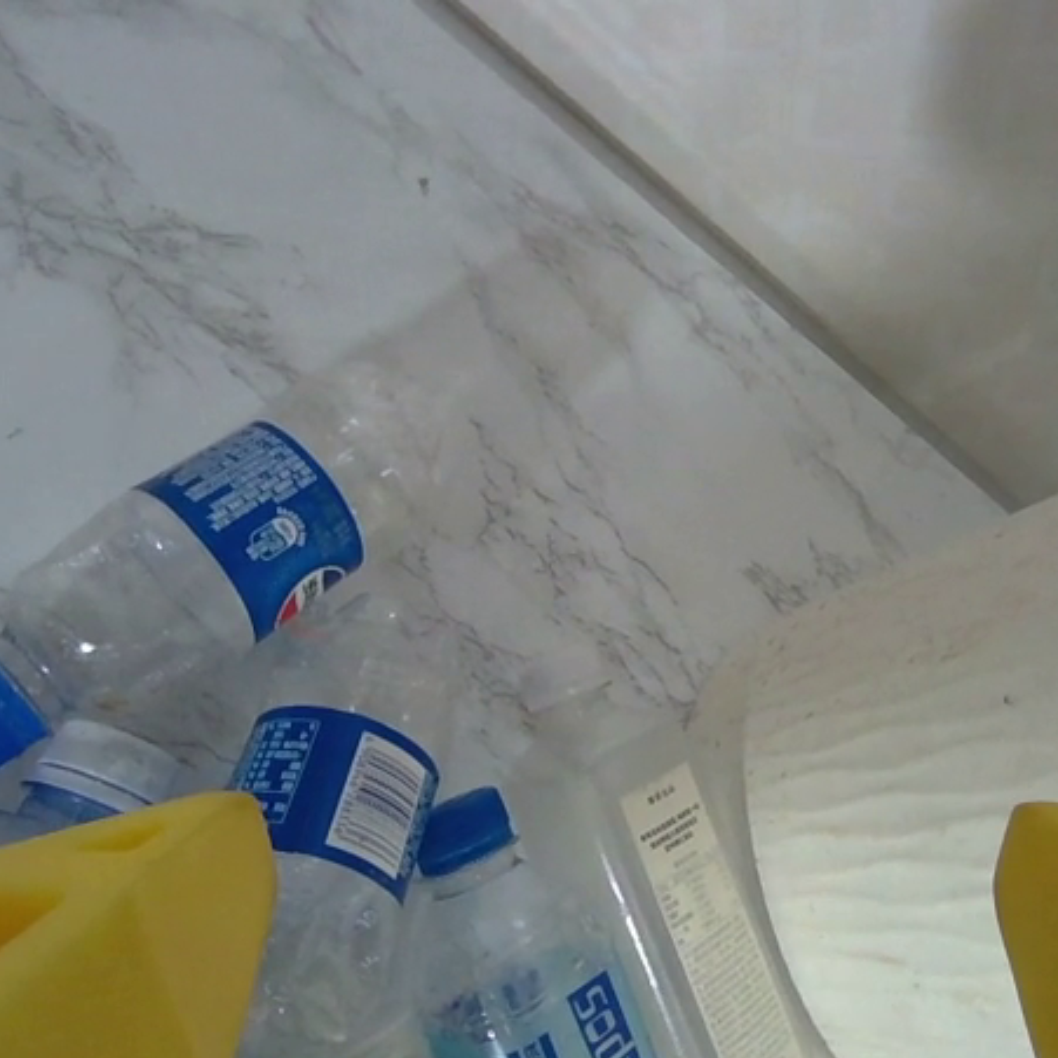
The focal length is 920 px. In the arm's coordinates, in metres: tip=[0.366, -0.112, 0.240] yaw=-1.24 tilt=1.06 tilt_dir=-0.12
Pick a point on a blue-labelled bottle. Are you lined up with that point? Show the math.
Blue-labelled bottle: at (531, 1019)
Going straight down, the gripper lands at: (147, 893)
Gap right in the image ~ 0.099 m
Gap up in the image ~ -0.032 m
Image right, in the arm's axes = (cos(yaw), sin(yaw)) = (cos(-1.24), sin(-1.24)) = (0.325, -0.946)
Image up, in the arm's axes = (-sin(yaw), cos(yaw)) = (0.946, 0.325)
Move = gap right * image right + gap up * image up = 0.099 * (0.325, -0.946) + (-0.032) * (0.946, 0.325) = (0.002, -0.104) m
New position = tip + move = (0.366, -0.112) + (0.002, -0.104) = (0.368, -0.216) m
Distance to move = sqrt(0.002**2 + (-0.104)**2) = 0.104 m
Lined up (within 0.02 m)? 0.104 >= 0.02, so no
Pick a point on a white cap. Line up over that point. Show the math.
White cap: at (99, 763)
Going straight down, the gripper lands at: (147, 893)
Gap right in the image ~ -0.026 m
Gap up in the image ~ 0.029 m
Image right, in the arm's axes = (cos(yaw), sin(yaw)) = (cos(-1.24), sin(-1.24)) = (0.325, -0.946)
Image up, in the arm's axes = (-sin(yaw), cos(yaw)) = (0.946, 0.325)
Move = gap right * image right + gap up * image up = -0.026 * (0.325, -0.946) + 0.029 * (0.946, 0.325) = (0.019, 0.034) m
New position = tip + move = (0.366, -0.112) + (0.019, 0.034) = (0.385, -0.078) m
Distance to move = sqrt(0.019**2 + 0.034**2) = 0.039 m
Lined up to begin with (within 0.02 m)? 0.039 >= 0.02, so no
